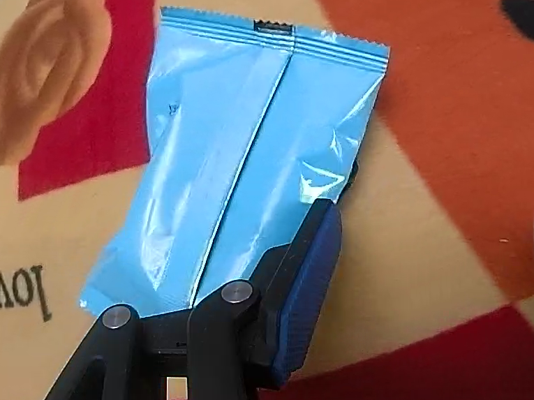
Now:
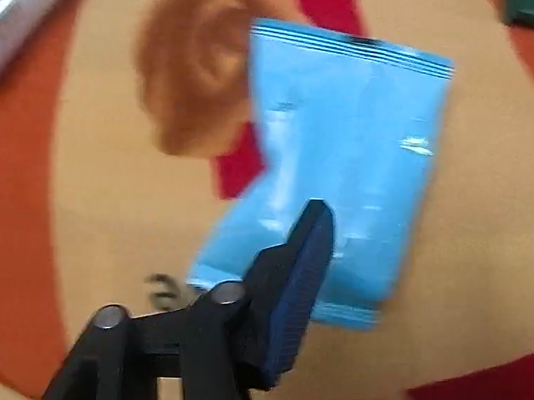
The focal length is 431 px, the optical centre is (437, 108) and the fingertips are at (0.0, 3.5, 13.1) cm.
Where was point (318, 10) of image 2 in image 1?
[120, 2]
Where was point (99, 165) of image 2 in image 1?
out of view
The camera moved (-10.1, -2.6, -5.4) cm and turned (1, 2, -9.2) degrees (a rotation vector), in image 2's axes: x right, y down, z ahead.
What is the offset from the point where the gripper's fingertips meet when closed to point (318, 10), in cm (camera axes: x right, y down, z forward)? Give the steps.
In image 1: (120, 2)
Lens distortion: too large to triangulate
Estimated depth ≈ 23.3 cm
Right of the camera ≈ -6.7 cm
Down from the camera ≈ -5.6 cm
Offset = (right, down, depth) - fingertips = (-6.7, -5.6, 23.3) - (0.0, 3.5, 13.1) = (-6.7, -9.1, 10.2) cm
Between the fingers? no
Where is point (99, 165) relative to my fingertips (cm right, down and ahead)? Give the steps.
In image 1: out of view, so can't triangulate
Estimated depth ≈ 15.6 cm
Right of the camera ≈ -16.0 cm
Down from the camera ≈ 2.7 cm
Offset = (right, down, depth) - fingertips = (-16.0, 2.7, 15.6) - (0.0, 3.5, 13.1) = (-16.0, -0.8, 2.5) cm
Between the fingers? no
